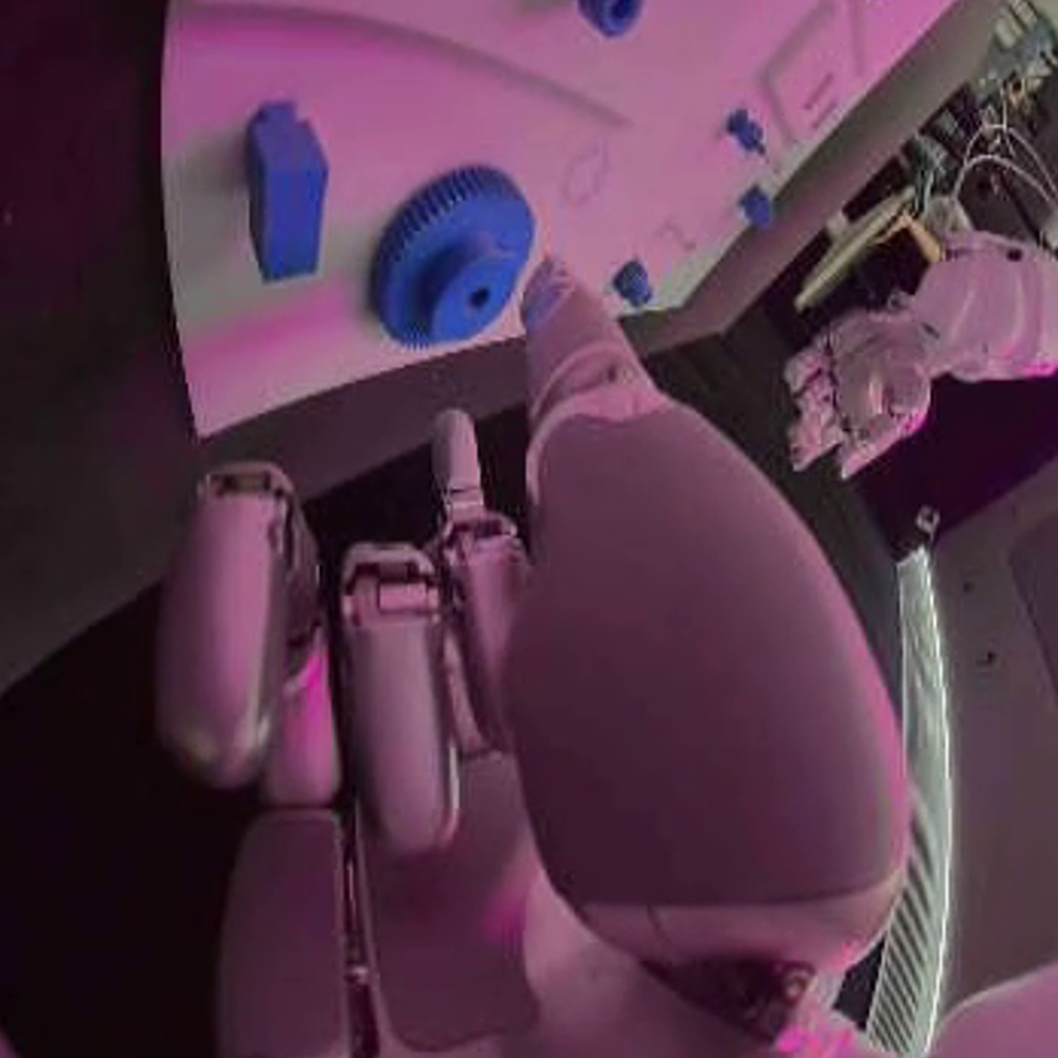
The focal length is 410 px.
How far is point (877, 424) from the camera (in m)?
0.266
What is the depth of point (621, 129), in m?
0.136
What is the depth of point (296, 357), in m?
0.122
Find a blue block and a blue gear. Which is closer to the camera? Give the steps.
Blue block: at (284, 153), depth ≈ 5.5 cm
Blue gear: at (454, 253), depth ≈ 11.4 cm
Compare the depths: 5.5 < 11.4
Closer to the camera: blue block
